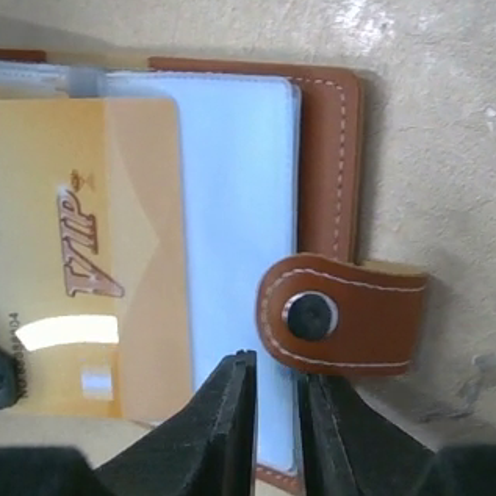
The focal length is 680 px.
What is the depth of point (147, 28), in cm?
17.3
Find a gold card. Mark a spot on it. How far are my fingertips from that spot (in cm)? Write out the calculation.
Where the fingertips would meet: at (277, 341), depth: about 14.8 cm
Gold card: at (77, 157), depth: about 16.7 cm
Forward = object depth - fingertip depth = 16.7 - 14.8 = 1.9 cm
Right of the fingertips: about -5.0 cm
Down from the fingertips: about -4.2 cm
Total distance = sqrt(forward^2 + right^2 + down^2) = sqrt(1.9^2 + (-5.0)^2 + (-4.2)^2) = 6.8 cm
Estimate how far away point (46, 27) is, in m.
0.192
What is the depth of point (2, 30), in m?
0.203
